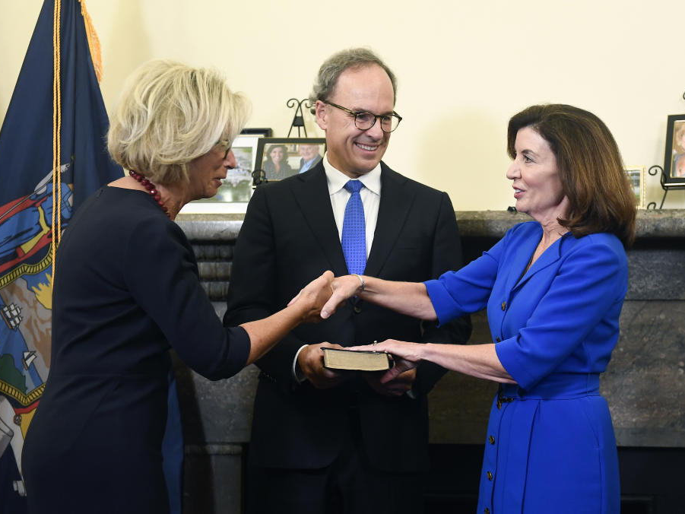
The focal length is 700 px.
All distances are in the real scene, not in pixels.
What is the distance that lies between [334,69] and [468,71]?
893 millimetres

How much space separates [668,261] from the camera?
268 cm

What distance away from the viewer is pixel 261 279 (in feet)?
6.92

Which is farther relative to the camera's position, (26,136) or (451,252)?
(26,136)

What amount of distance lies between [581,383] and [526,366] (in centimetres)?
17

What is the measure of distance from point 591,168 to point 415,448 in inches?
37.2

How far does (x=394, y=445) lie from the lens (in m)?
2.03

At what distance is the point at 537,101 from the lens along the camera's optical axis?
9.63ft

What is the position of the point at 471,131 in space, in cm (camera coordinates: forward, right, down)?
(298, 55, -53)

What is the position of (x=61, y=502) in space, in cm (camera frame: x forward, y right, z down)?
(151, -60, 53)

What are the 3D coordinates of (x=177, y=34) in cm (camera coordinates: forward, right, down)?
(311, -73, -98)

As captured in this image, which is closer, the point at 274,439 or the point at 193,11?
the point at 274,439

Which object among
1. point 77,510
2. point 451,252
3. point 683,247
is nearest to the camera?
point 77,510

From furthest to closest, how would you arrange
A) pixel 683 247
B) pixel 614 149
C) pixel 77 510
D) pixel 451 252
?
pixel 683 247, pixel 451 252, pixel 614 149, pixel 77 510

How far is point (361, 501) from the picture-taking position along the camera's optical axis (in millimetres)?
2016

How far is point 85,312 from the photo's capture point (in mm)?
1555

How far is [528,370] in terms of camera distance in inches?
66.8

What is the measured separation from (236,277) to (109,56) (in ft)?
5.24

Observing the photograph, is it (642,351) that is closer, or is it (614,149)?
(614,149)

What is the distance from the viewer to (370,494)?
6.63 feet

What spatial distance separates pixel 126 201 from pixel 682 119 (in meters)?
2.17

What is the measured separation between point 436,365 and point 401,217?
464 mm

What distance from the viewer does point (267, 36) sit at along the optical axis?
3069 millimetres
